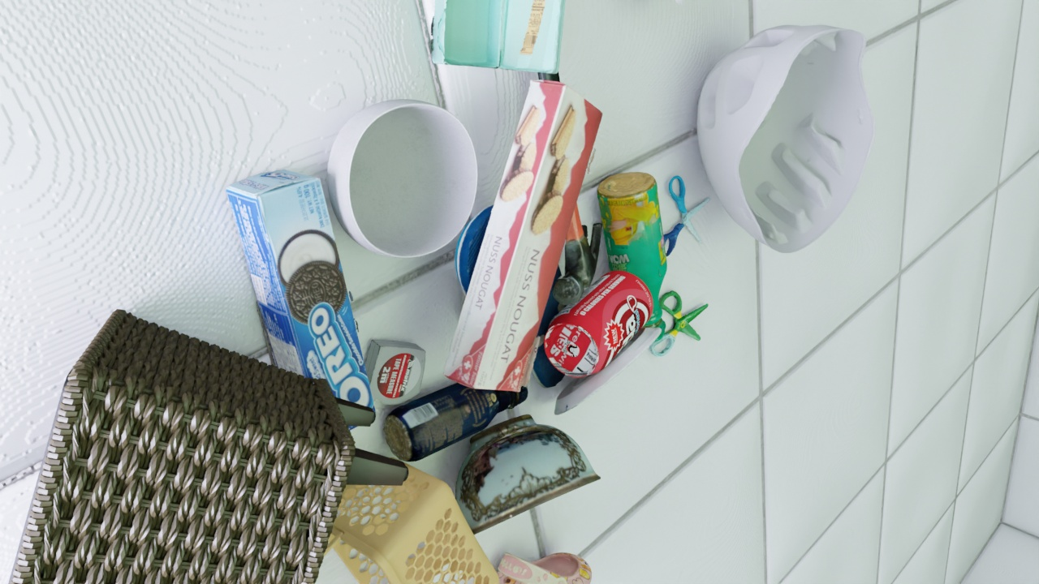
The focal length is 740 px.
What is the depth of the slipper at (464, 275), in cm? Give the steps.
Opposite edges: (455, 248), (563, 376)
Real size across the view ≈ 17.5 cm
Size in pixels = sqrt((563 - 455)^2 + (376 - 248)^2) = 167 px
Distance from the camera = focal length * real size / size in pixels = 740 * 17.5 / 167 = 77.5 cm
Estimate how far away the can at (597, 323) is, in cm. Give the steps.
Opposite edges: (554, 367), (642, 280)
Real size across the view ≈ 13.5 cm
Size in pixels = sqrt((642 - 554)^2 + (367 - 280)^2) = 124 px
Distance from the camera = focal length * real size / size in pixels = 740 * 13.5 / 124 = 80.6 cm
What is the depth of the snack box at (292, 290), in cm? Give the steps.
Opposite edges: (274, 170), (335, 396)
Real size across the view ≈ 19.5 cm
Size in pixels = sqrt((335 - 274)^2 + (396 - 170)^2) = 234 px
Distance from the camera = focal length * real size / size in pixels = 740 * 19.5 / 234 = 61.7 cm
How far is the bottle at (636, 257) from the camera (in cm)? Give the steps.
Opposite edges: (624, 173), (647, 325)
Real size across the view ≈ 18.4 cm
Size in pixels = sqrt((647 - 624)^2 + (325 - 173)^2) = 154 px
Distance from the camera = focal length * real size / size in pixels = 740 * 18.4 / 154 = 88.4 cm
